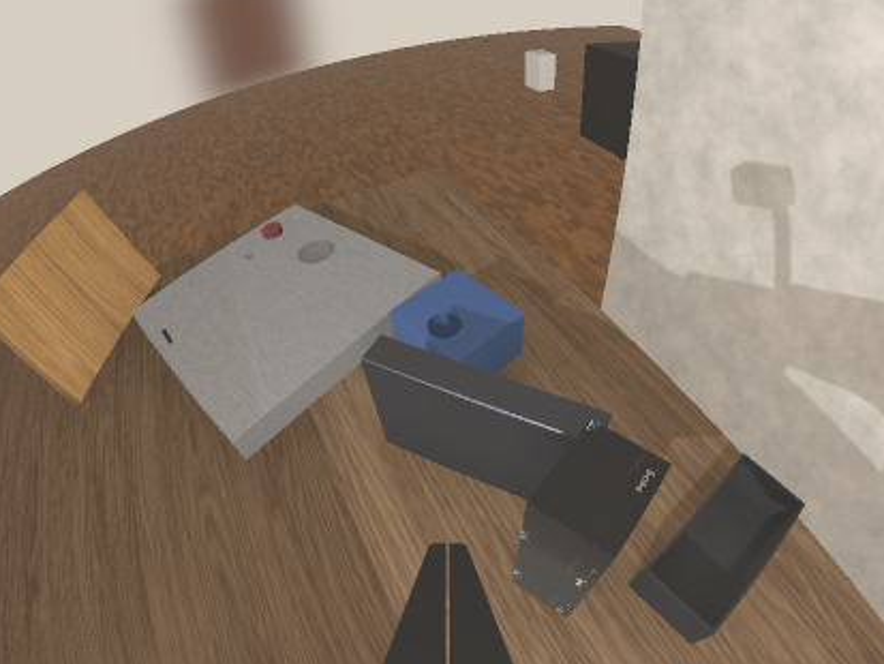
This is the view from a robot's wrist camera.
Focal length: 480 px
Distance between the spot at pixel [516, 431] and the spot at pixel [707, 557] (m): 0.151
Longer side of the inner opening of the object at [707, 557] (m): 0.100
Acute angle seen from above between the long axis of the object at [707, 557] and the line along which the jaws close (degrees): 37
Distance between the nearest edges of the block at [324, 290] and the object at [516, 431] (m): 0.063
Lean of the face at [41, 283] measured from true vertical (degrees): 24
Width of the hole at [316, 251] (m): 0.038
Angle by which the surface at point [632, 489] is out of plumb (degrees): 90
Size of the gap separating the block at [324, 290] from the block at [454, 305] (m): 0.014
